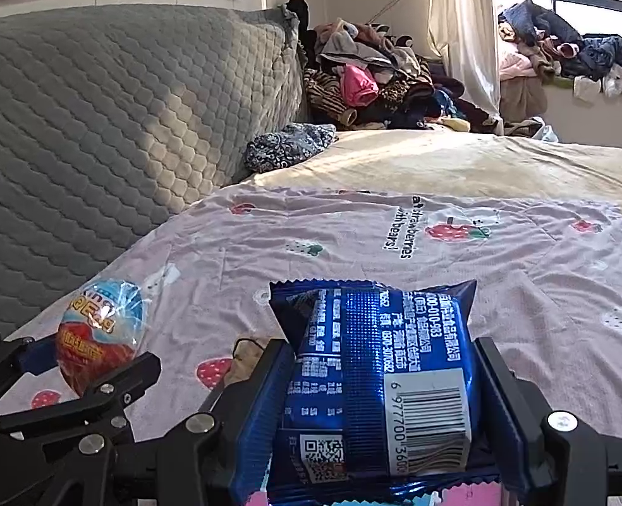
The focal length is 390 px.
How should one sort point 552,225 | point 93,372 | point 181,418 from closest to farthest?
1. point 93,372
2. point 181,418
3. point 552,225

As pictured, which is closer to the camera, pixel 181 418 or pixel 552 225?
pixel 181 418

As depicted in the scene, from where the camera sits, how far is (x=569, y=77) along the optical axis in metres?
1.98

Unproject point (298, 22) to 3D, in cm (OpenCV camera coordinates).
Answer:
(-10.2, -105.9, 157.7)

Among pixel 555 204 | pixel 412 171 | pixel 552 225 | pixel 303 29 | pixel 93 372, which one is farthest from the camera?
pixel 303 29

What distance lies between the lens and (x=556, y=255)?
0.55 metres

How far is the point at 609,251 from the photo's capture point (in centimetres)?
52.6

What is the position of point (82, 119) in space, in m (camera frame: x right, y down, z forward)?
(-0.522, -0.283, 0.719)

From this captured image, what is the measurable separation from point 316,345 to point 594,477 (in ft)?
0.25

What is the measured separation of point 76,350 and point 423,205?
0.72 metres

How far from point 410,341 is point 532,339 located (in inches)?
15.35

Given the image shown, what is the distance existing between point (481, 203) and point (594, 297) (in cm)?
36.6

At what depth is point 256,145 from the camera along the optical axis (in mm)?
1269

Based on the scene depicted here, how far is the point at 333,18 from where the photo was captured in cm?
230.5

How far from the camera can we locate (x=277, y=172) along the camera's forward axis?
1.17 meters

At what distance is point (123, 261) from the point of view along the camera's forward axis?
700 mm

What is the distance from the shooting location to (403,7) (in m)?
2.09

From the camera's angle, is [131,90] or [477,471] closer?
[477,471]

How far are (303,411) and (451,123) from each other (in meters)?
1.85

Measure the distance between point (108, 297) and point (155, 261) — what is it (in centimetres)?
53.7

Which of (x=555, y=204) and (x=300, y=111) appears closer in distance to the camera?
(x=555, y=204)

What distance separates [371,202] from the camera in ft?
2.73

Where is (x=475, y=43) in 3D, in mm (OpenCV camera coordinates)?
(953, -1293, 1973)
